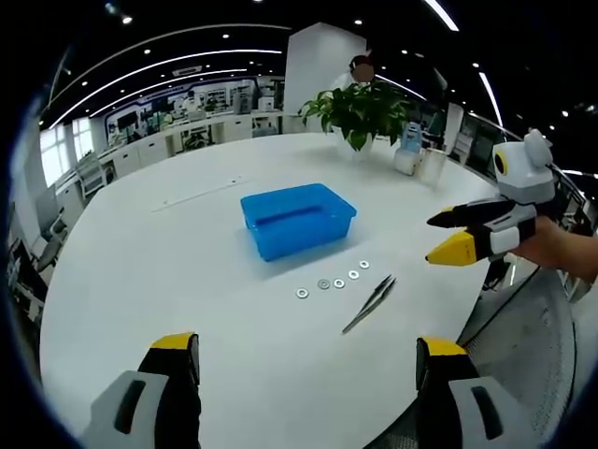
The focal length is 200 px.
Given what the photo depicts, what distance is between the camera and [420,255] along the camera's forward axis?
1.058ft

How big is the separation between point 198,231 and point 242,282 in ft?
0.520

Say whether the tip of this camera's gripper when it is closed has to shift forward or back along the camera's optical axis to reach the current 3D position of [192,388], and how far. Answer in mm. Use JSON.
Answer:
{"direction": "back", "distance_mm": 59}

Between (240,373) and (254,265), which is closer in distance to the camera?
(240,373)

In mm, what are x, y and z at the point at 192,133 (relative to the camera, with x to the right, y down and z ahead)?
(-2655, -2455, 3395)

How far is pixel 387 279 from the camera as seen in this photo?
0.910 ft

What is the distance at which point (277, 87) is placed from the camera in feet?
13.687

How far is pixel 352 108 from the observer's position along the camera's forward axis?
0.504 metres

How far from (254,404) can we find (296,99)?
3427 mm

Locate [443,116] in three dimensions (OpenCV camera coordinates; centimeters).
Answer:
(128.6, -120.5, 128.5)

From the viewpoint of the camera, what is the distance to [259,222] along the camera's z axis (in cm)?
35.5

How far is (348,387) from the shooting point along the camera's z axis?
16.2 centimetres

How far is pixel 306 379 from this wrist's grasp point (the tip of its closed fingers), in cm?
10.0

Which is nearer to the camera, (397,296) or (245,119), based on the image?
(397,296)

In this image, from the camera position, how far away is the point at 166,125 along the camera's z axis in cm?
307.6

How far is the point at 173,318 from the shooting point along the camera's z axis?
7.83 inches

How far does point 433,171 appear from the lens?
1.894 ft

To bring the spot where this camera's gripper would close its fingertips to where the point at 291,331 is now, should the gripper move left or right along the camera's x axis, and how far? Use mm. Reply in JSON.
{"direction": "left", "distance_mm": 24}

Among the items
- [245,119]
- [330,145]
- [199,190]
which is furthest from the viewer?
[245,119]

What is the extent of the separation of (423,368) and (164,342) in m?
0.129

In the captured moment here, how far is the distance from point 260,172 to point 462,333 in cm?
61.4

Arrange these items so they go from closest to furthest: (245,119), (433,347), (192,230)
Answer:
(433,347) < (192,230) < (245,119)

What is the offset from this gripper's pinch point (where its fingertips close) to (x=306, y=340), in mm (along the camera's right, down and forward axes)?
(-8, 54, 88)

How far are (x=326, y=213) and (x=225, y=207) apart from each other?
219 mm

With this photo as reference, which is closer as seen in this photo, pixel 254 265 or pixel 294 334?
pixel 294 334

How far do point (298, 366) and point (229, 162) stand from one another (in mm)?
667

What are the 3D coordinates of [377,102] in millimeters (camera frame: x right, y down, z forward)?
(225, -459, 504)
